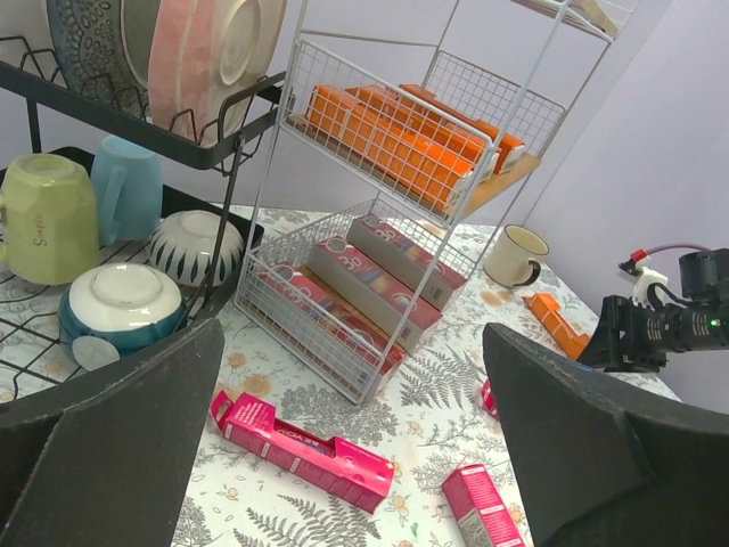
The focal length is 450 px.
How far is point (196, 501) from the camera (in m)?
0.365
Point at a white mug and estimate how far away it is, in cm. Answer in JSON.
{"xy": [513, 262], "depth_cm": 78.4}
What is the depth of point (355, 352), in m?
0.471
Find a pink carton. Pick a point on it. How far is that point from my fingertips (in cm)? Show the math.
Where the fingertips would meet: at (351, 331), depth ≈ 14.9 cm
Pink carton: at (484, 521), depth ≈ 39.9 cm
Ahead = object depth - fingertip depth = 39.9 - 14.9 = 25.0 cm
Right of the fingertips ≈ 11.8 cm
Down from the fingertips ≈ 20.2 cm
Straight-line distance = sqrt(ahead^2 + right^2 + down^2) = sqrt(25.0^2 + 11.8^2 + 20.2^2) = 34.2 cm
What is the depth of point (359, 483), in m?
0.389
